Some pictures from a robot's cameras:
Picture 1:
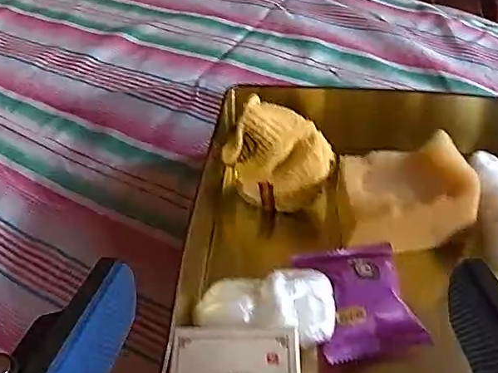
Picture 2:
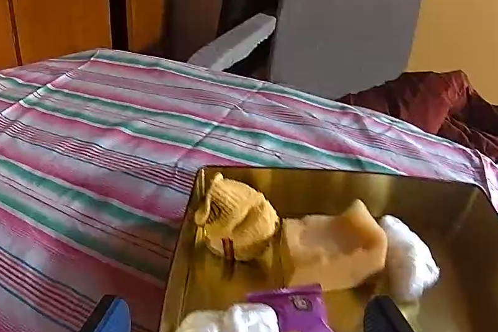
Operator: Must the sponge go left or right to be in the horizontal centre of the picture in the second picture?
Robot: left
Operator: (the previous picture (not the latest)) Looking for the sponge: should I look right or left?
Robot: right
